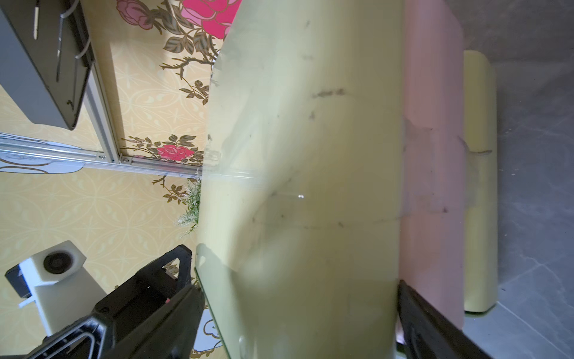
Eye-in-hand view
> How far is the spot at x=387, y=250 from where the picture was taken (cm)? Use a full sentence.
The distance from the camera to the spot at x=387, y=250 is 8.1 centimetres.
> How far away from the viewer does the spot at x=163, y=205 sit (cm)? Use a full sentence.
Looking through the camera, the spot at x=163, y=205 is about 72.7 centimetres away.
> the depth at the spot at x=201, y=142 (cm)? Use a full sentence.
From the viewpoint of this photo, the spot at x=201, y=142 is 64.7 centimetres away.
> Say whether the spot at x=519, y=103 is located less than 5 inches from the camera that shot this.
Nope
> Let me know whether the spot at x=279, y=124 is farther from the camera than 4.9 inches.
Nope
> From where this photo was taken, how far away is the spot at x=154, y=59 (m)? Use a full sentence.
In this image, the depth of the spot at x=154, y=59 is roughly 0.370 metres.
